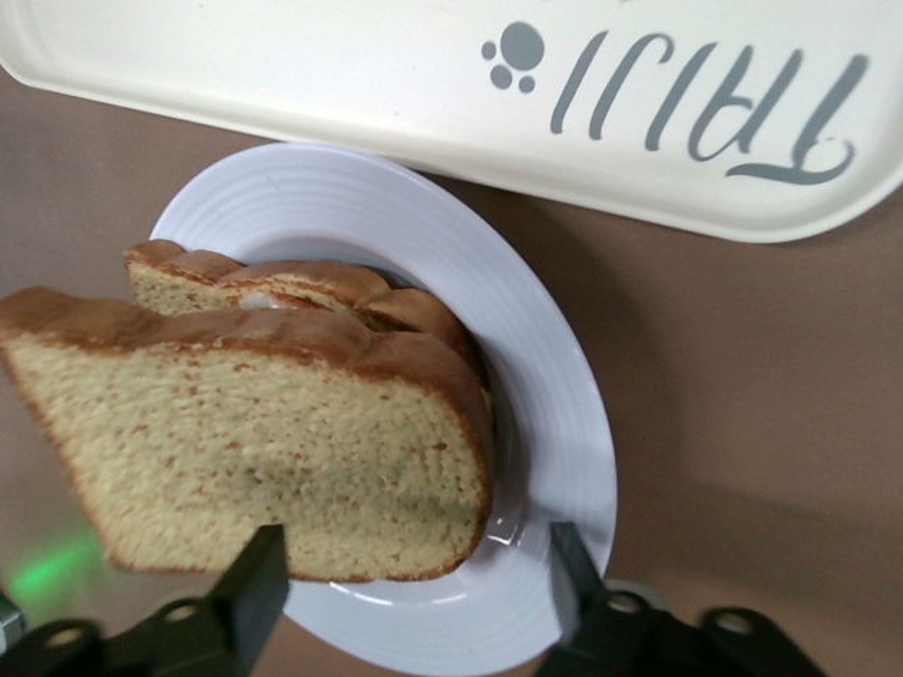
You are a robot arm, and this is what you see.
Counting only the direction the gripper points, the plate at 277,200 is ahead of the jaw tips by 34 millimetres.
Centering the tool tip on the slice at 199,429 calls for a sideways translation of 63 millimetres to the left.
For the jaws to point directly at the slice at 199,429, the camera frame direction is up.
The lateral move that lines the hand up with the plate at 277,200 is 49 millimetres to the left.
